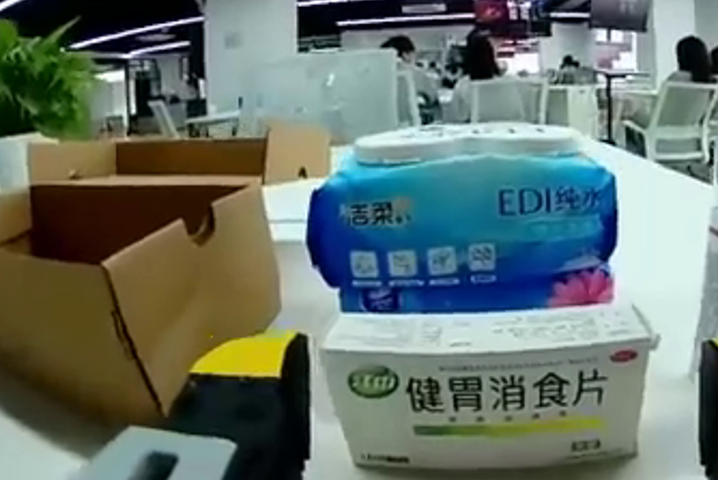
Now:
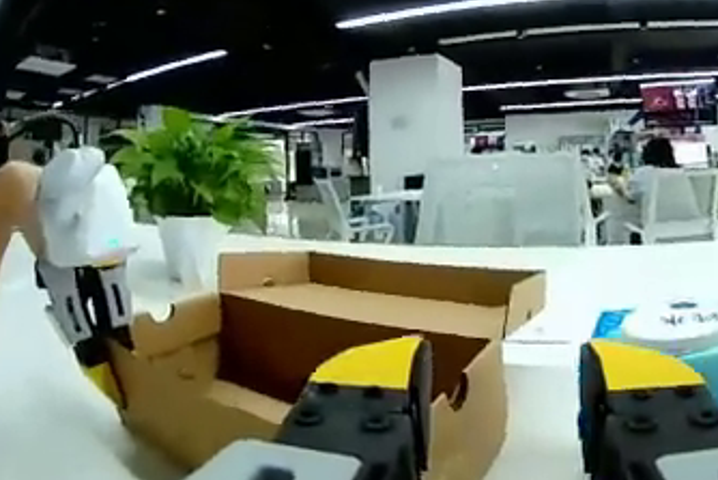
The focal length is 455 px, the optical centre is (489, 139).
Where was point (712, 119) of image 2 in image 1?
[545, 31]
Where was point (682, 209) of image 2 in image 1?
[508, 116]
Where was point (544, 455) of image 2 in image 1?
[320, 315]
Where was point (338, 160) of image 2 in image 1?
[176, 86]
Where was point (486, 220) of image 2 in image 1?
[305, 119]
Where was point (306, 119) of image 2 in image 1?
[144, 45]
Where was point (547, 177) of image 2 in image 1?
[364, 74]
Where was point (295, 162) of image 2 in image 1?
[135, 92]
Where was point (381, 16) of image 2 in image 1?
out of view
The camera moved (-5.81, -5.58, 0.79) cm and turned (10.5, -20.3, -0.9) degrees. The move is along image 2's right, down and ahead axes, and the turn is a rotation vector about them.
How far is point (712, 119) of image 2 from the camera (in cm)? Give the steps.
Same point in image 1: (545, 31)
Lens distortion: too large to triangulate
Depth ~ 318.9 cm
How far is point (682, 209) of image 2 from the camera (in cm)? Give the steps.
Same point in image 1: (508, 116)
Lens distortion: too large to triangulate
Depth ~ 249.1 cm
